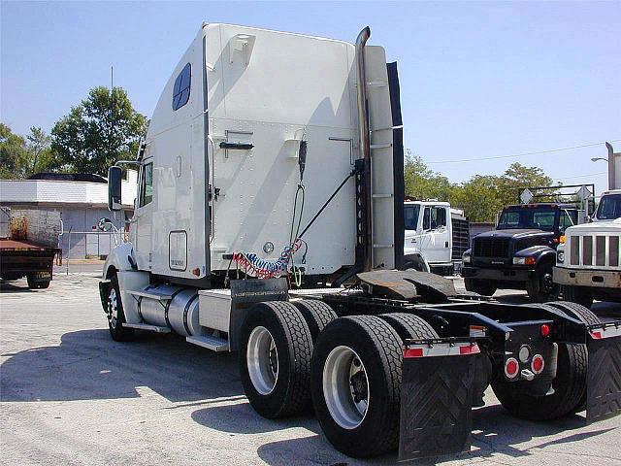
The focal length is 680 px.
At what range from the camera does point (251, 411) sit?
675 cm

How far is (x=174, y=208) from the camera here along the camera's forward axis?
905cm

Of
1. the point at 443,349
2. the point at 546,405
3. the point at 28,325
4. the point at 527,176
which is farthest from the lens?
the point at 527,176

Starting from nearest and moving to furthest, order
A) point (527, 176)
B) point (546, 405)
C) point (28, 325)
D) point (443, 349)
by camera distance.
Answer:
point (443, 349), point (546, 405), point (28, 325), point (527, 176)

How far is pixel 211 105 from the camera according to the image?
815 cm

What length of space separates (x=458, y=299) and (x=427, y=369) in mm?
2119

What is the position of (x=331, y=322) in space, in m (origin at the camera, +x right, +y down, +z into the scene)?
(0.17, 0.74, 5.66)

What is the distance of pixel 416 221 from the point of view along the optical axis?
18.9 meters

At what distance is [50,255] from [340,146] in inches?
606

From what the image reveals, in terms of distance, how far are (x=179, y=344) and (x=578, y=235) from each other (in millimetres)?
7645

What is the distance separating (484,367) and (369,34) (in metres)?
4.85

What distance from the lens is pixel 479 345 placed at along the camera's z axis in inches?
206

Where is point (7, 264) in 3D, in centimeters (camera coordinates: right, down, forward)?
(-930, 97, 2097)

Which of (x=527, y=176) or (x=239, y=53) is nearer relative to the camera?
(x=239, y=53)

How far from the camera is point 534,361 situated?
18.4 feet

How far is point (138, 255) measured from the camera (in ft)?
35.2

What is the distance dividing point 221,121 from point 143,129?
5178cm

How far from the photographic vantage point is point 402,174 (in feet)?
28.2

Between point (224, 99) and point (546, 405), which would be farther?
point (224, 99)

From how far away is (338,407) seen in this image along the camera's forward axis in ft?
18.2

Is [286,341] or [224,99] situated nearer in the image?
[286,341]

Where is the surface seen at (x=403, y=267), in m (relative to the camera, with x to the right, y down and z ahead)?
(1.18, 0.44, 8.72)

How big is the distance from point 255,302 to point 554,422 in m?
3.18
